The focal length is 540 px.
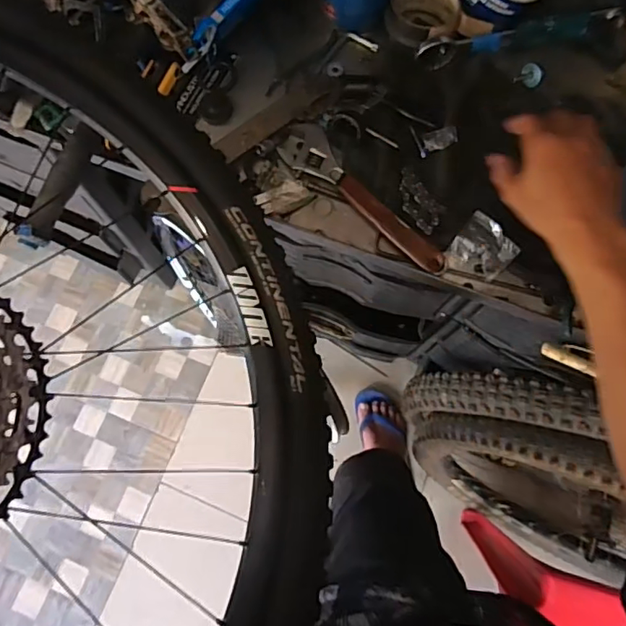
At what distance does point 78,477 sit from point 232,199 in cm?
107.9

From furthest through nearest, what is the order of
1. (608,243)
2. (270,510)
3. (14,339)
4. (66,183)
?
(66,183) → (270,510) → (608,243) → (14,339)

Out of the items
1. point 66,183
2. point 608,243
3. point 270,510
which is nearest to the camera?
point 608,243

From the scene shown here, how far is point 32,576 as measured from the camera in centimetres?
135.3

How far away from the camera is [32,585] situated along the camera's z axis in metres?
1.351

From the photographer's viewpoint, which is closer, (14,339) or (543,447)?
(14,339)

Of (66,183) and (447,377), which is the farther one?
(447,377)

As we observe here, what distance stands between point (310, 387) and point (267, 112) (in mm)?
323

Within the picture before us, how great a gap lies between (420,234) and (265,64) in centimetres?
29.2

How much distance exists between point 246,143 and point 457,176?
0.803 feet

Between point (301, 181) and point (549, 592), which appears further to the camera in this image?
point (549, 592)

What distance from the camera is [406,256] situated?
584 millimetres

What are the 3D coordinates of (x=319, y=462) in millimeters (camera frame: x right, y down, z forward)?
(7, 136, 524)

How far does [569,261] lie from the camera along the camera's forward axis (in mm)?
446

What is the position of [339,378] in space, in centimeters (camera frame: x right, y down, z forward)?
(6.8, 15.8, 139.9)

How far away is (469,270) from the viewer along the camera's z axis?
0.580 m

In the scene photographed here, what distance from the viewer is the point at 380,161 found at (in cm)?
60.4

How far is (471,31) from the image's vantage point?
1.987 feet

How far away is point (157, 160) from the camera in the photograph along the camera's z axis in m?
0.523

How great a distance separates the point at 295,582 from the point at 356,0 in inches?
23.82

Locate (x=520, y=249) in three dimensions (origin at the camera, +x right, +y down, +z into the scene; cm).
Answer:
(22.2, -7.0, 56.9)

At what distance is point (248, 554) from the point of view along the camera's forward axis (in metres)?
0.480

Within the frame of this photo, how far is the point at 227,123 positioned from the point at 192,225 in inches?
6.85
